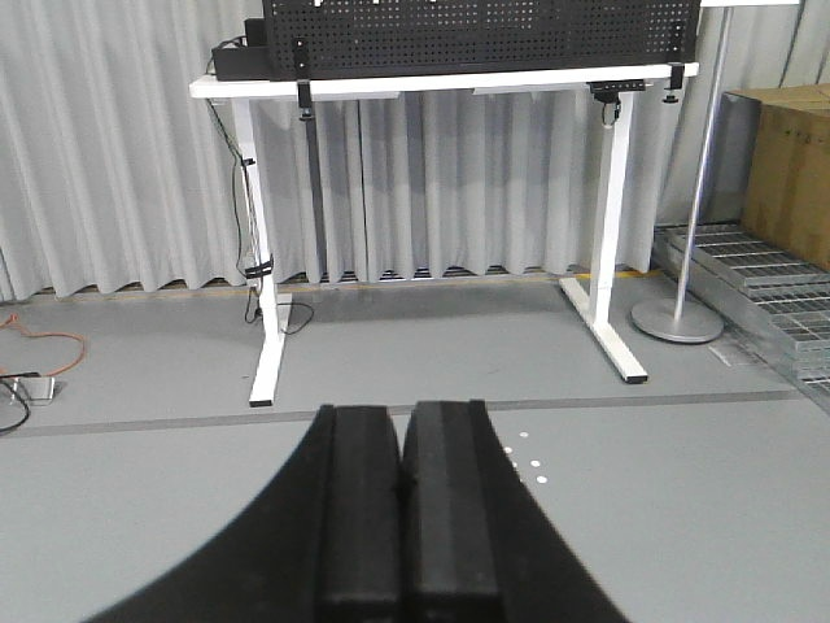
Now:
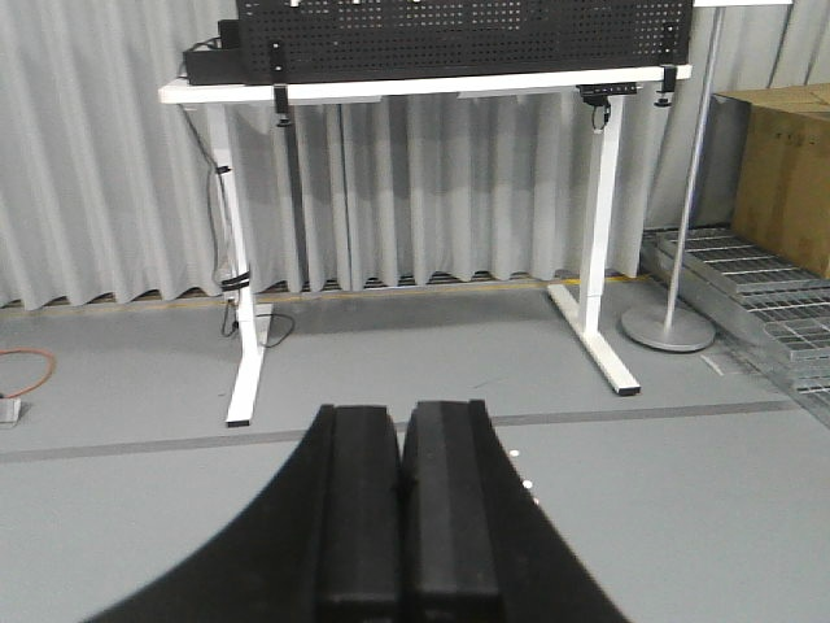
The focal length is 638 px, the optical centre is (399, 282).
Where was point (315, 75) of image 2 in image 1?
[337, 72]
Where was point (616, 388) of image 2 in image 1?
[624, 376]
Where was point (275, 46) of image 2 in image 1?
[299, 43]
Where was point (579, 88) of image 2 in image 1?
[589, 85]
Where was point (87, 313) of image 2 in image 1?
[116, 300]
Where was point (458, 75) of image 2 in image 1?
[473, 72]
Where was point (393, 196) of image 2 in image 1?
[409, 190]
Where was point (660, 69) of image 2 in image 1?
[668, 67]
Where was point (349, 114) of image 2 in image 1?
[367, 110]
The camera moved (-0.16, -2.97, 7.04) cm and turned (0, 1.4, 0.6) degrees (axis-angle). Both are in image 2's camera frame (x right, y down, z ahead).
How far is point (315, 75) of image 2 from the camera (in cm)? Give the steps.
Same point in image 1: (337, 72)
Lens distortion: small
Corrected for the turn = (337, 72) rotated by (0, -1.4, -0.6) degrees = (319, 72)
Disparity in x = 319 - 315 = 4 px, too small to triangulate
Estimated depth: about 139.4 cm
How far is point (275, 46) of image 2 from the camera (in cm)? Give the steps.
Same point in image 1: (299, 43)
Lens distortion: small
Corrected for the turn = (299, 43) rotated by (0, -1.4, -0.6) degrees = (280, 43)
Disparity in x = 280 - 275 = 5 px, too small to triangulate
Estimated depth: about 135.5 cm
